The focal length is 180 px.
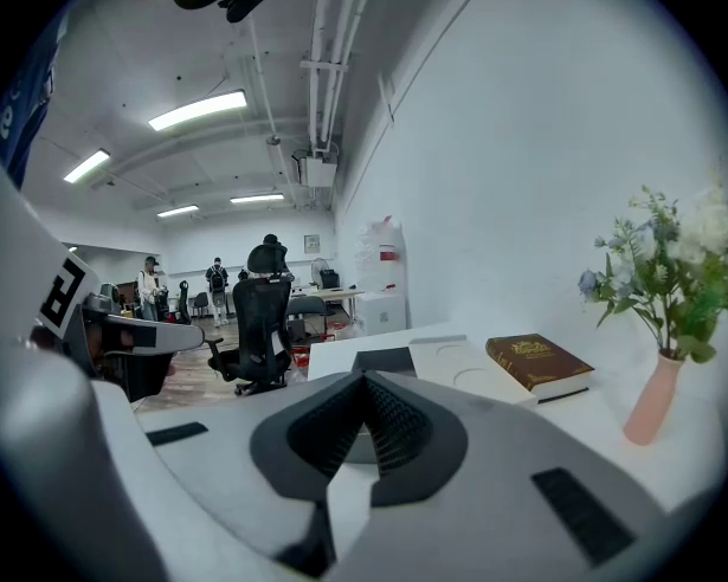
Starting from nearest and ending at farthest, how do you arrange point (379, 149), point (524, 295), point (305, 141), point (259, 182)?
point (524, 295) → point (379, 149) → point (305, 141) → point (259, 182)

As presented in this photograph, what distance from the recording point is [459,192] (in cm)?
61.1

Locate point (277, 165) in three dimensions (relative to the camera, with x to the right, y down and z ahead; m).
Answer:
(-1.891, -2.750, 3.209)

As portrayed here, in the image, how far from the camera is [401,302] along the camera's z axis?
116.5 cm

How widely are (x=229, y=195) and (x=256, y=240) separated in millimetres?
1400

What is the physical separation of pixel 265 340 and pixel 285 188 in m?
4.195

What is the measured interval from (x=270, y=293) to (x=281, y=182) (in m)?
3.949

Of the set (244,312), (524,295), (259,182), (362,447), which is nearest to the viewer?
(362,447)

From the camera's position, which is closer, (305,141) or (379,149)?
(379,149)

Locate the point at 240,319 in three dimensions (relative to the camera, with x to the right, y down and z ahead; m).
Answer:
(-0.740, 0.176, 0.952)

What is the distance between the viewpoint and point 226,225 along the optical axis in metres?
4.158

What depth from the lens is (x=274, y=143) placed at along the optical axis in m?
1.850

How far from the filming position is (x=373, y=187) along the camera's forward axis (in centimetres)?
160.1

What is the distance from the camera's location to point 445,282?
783 millimetres

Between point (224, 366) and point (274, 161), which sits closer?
point (224, 366)

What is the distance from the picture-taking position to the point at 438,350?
34.9 centimetres

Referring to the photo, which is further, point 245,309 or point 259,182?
point 259,182

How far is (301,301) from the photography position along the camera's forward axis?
6.012 ft

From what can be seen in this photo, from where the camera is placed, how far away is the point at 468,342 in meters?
0.365

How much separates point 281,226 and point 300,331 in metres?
3.995

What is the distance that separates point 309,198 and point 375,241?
426.9cm

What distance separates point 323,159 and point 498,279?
3158mm

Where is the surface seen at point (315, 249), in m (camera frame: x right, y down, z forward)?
(-1.363, -1.180, 4.865)
